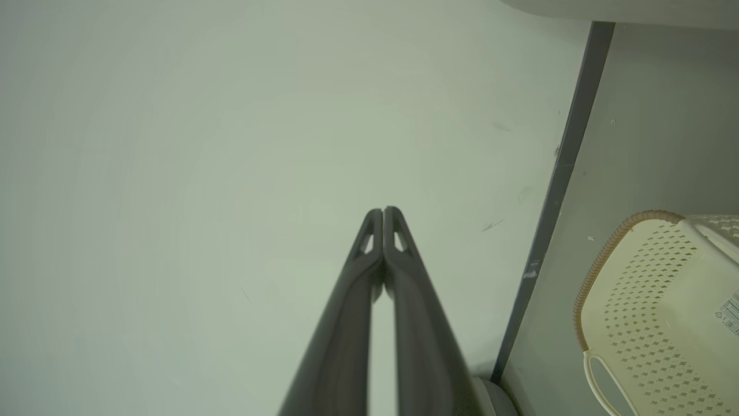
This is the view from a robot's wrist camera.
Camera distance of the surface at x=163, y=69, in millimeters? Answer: 425 millimeters.
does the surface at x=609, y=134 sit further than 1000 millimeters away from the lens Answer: Nope.
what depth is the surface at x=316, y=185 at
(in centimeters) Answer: 54.7 centimeters.
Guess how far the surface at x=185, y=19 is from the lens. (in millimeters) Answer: 409 millimeters.
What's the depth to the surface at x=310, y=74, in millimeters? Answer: 473 millimeters.
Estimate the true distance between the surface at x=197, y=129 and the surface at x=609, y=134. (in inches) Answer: 28.3 inches.
